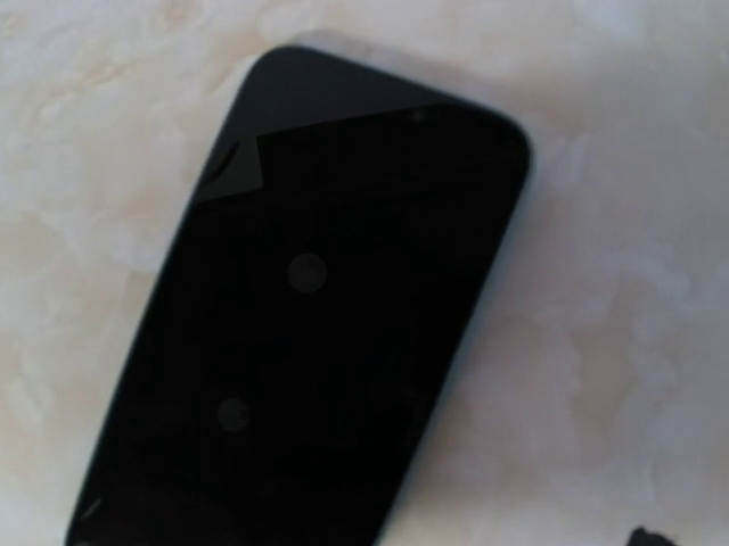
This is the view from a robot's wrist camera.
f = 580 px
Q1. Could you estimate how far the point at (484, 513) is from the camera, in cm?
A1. Its depth is about 12.5 cm.

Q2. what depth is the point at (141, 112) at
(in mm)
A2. About 148 mm.

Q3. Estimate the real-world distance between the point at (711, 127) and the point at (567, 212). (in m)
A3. Close to 0.044 m.

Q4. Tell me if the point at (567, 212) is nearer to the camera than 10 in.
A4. yes

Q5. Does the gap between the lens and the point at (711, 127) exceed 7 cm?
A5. yes

